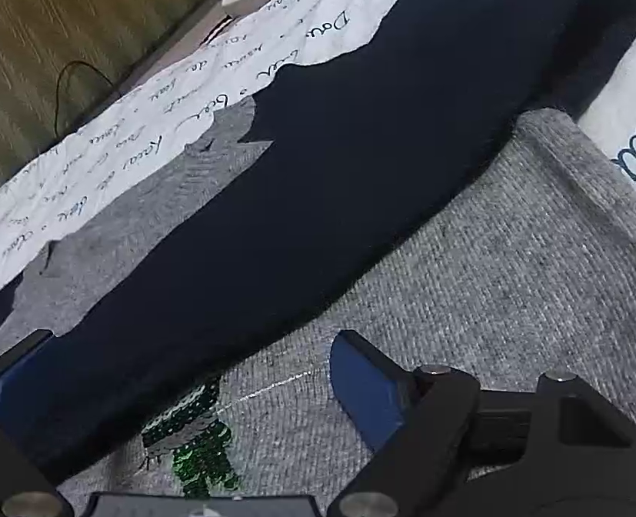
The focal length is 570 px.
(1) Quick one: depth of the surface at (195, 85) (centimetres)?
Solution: roughly 46.0cm
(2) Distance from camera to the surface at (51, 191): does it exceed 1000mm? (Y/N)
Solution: N
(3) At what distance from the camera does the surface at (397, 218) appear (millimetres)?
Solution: roughly 172mm
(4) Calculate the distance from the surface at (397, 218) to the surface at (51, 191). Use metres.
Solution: roughly 0.453m
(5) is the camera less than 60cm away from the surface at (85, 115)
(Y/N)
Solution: N
